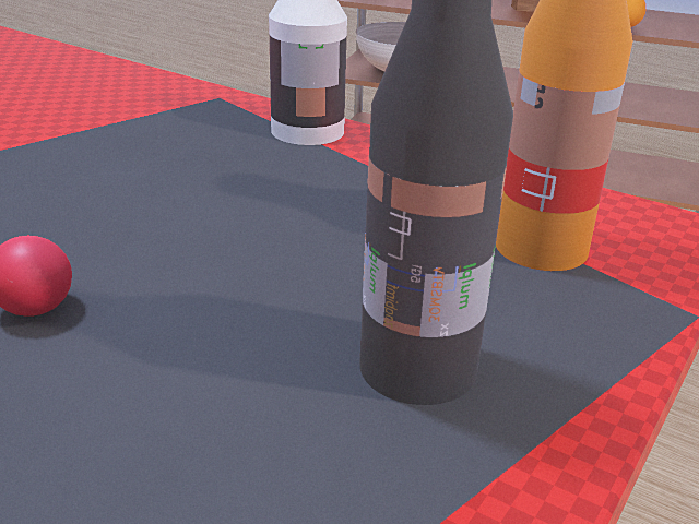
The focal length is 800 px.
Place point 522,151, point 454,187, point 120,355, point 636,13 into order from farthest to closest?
point 636,13, point 522,151, point 120,355, point 454,187

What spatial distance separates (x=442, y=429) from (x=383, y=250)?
0.290ft

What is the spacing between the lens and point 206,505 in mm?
326

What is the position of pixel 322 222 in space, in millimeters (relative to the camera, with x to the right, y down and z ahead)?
(-18, -27, 541)

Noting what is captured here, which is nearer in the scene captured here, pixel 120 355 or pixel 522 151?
pixel 120 355

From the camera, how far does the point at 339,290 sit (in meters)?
0.468

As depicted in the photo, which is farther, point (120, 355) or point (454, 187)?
point (120, 355)

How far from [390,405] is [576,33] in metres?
0.220

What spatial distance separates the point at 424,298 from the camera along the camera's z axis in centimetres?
35.2

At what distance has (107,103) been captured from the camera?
0.727 metres

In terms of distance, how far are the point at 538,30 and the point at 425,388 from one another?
208 mm

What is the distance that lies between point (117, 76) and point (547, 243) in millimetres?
494

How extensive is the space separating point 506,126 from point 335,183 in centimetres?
28.0

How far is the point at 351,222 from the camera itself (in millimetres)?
543

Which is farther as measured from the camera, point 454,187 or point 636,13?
point 636,13

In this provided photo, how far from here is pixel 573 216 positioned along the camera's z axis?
47.7 centimetres

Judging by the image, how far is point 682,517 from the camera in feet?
4.256

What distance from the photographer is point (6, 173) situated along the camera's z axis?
0.593 metres

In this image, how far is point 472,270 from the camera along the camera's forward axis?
0.350m

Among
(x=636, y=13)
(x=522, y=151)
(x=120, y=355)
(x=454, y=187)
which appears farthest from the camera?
(x=636, y=13)

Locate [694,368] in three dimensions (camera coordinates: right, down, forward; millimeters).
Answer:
(714, 221, 1644)

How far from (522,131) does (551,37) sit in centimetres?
5.7

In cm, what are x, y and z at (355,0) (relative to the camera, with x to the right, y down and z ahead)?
(1.2, -52.6, 161.4)
